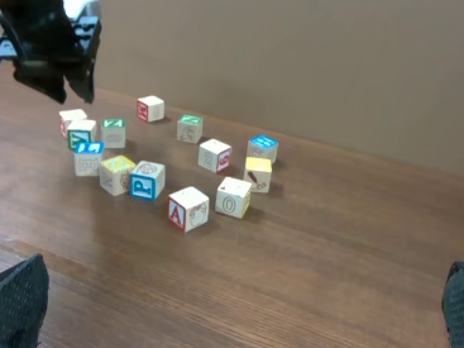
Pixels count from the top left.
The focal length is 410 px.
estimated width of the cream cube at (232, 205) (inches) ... 1.3
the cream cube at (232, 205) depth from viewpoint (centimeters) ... 42.8
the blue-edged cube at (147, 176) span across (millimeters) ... 35
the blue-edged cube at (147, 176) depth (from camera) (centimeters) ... 43.4
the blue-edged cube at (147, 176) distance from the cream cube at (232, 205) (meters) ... 0.095
